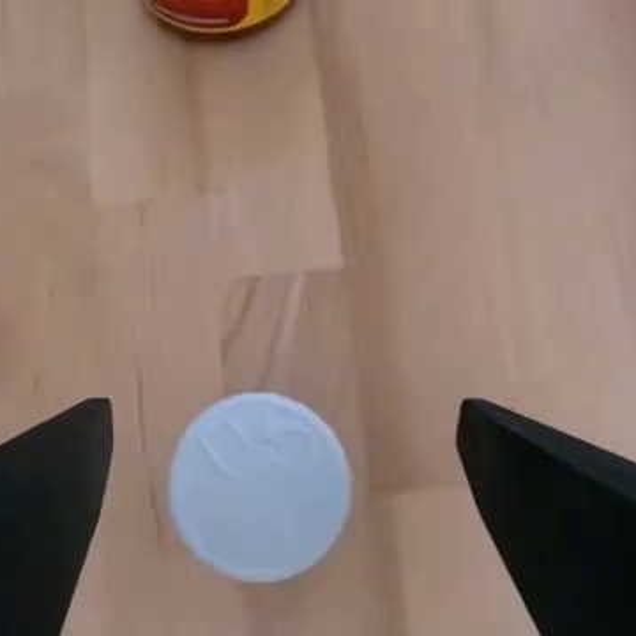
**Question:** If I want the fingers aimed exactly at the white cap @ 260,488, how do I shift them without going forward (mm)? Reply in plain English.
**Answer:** 6 mm to the left and 16 mm down should do it.

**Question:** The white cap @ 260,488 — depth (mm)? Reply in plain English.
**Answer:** Its depth is about 115 mm.

